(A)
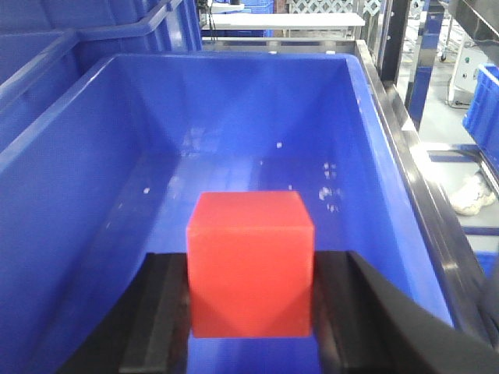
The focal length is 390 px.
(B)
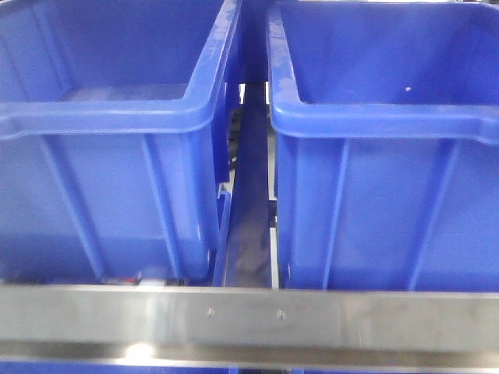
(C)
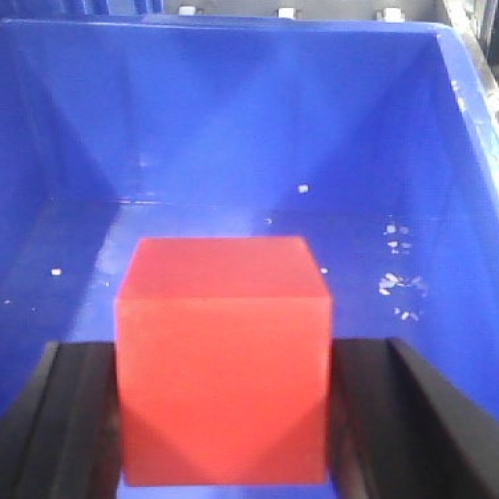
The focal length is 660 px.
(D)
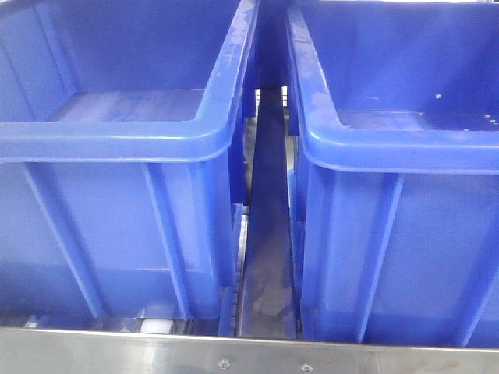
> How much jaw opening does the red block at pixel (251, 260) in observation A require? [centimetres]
3.4 cm
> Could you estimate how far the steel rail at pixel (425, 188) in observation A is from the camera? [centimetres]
52.3 cm
